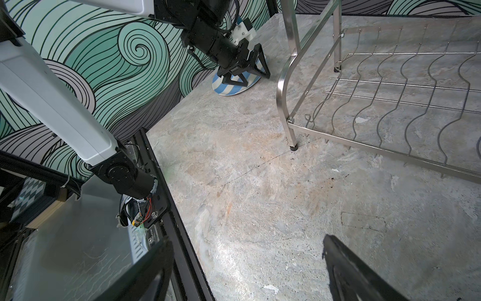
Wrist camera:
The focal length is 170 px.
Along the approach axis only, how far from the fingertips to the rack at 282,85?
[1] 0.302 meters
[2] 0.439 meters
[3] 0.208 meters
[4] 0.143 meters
3
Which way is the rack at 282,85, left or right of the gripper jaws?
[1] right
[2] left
1
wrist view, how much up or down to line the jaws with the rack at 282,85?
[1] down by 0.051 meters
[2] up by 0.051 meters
2
